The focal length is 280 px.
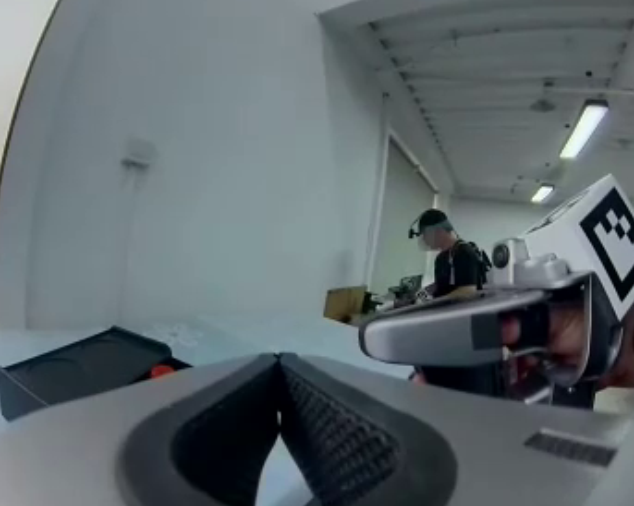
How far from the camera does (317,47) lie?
1333 millimetres

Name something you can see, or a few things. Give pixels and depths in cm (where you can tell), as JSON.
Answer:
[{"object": "person", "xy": [438, 250]}, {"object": "box", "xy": [74, 368], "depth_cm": 30.7}]

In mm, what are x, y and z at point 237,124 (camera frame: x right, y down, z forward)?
(-308, -513, 1005)

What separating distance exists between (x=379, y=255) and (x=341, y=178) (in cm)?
132.9

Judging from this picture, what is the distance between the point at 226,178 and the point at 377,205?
59.06 inches

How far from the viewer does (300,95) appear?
1.286 m

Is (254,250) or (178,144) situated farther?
(254,250)

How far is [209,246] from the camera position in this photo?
100.5cm

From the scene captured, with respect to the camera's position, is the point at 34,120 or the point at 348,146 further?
the point at 348,146

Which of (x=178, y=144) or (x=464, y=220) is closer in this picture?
(x=178, y=144)

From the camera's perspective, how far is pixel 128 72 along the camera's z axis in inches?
24.14

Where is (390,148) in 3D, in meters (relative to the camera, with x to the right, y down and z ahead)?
(0.783, -1.057, 2.753)

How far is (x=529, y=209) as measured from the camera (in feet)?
13.386

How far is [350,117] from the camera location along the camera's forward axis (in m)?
1.732

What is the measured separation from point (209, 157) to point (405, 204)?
9.491ft

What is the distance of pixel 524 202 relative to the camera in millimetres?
4103

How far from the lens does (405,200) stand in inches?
132.91

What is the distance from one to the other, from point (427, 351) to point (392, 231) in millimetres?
3072
